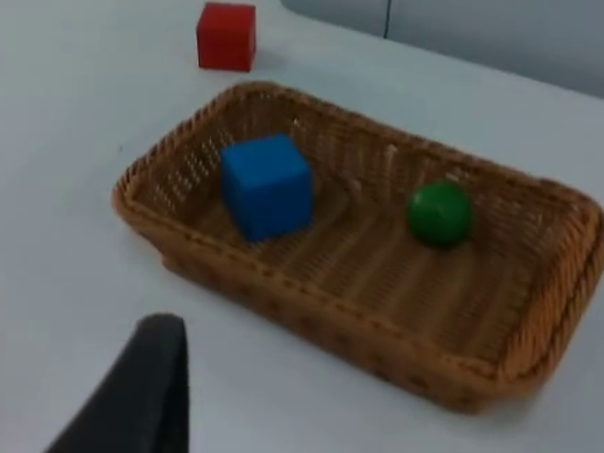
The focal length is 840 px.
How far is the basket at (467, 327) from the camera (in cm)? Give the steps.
True span ≈ 29.2 cm
Opposite edges: (155, 147), (575, 325)
Apparent span = sqrt((575 - 155)^2 + (325 - 147)^2) = 456 px
Distance from the camera = focal length * true span / apparent span = 840 * 29.2 / 456 = 53.8 cm
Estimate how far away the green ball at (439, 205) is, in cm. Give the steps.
True span ≈ 4.4 cm
Opposite edges: (439, 182), (439, 248)
Apparent span = 248 - 182 = 66 px
Distance from the camera = focal length * true span / apparent span = 840 * 4.4 / 66 = 56.0 cm
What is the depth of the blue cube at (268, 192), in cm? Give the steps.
True span ≈ 7.0 cm
Opposite edges: (255, 139), (279, 234)
Apparent span = sqrt((279 - 255)^2 + (234 - 139)^2) = 98 px
Distance from the camera = focal length * true span / apparent span = 840 * 7.0 / 98 = 60.0 cm
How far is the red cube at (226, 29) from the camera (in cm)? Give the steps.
True span ≈ 6.2 cm
Opposite edges: (224, 68), (228, 3)
Apparent span = sqrt((228 - 224)^2 + (68 - 3)^2) = 65 px
Distance from the camera = focal length * true span / apparent span = 840 * 6.2 / 65 = 80.1 cm
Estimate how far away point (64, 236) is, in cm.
62.0
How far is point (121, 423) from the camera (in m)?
0.085
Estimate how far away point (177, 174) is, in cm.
60.8
